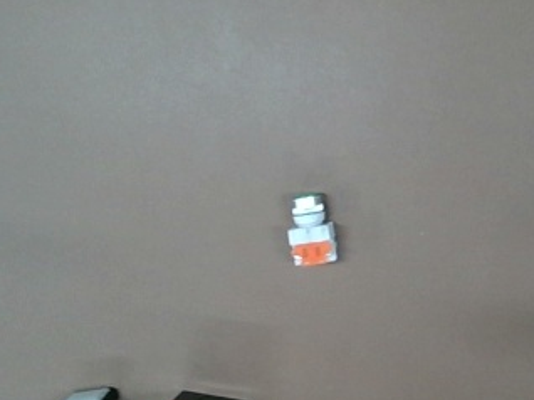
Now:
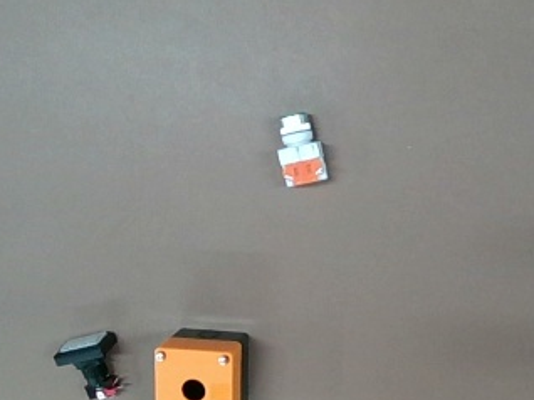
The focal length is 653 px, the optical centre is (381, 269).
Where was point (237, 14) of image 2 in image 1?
[258, 89]
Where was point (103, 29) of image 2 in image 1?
[124, 94]
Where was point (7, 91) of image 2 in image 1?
[27, 148]
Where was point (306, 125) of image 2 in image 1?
[319, 206]
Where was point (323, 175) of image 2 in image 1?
[332, 257]
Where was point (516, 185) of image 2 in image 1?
[527, 280]
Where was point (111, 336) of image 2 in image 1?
[113, 393]
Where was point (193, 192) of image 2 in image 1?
[203, 260]
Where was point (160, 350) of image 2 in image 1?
out of view
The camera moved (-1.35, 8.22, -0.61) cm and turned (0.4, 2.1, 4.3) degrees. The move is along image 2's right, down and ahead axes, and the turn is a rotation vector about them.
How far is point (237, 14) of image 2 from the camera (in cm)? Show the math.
Match in image 1: (258, 89)
Lens distortion: small
With the camera's turn undone = (258, 89) rotated by (-0.4, -2.1, -4.3) degrees = (220, 103)
Shift in y = 103 - 14 = 89 px
Pixels from centre = 103 - 269 = -166 px
Depth = (focal length · move down - pixels from centre · move ahead) / shift = (653 · 8.22 - (-166) · (-0.61)) / 89 = (5367.66 - 101.26) / 89 = 5266.4 / 89 = 59.2 cm
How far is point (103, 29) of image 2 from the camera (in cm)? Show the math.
Match in image 1: (124, 94)
Lens distortion: small
With the camera's turn undone = (124, 94) rotated by (-0.4, -2.1, -4.3) degrees = (84, 117)
Shift in y = 117 - 29 = 88 px
Pixels from centre = 117 - 269 = -152 px
Depth = (focal length · move down - pixels from centre · move ahead) / shift = (653 · 8.22 - (-152) · (-0.61)) / 88 = (5367.66 - 92.72) / 88 = 5274.94 / 88 = 59.9 cm
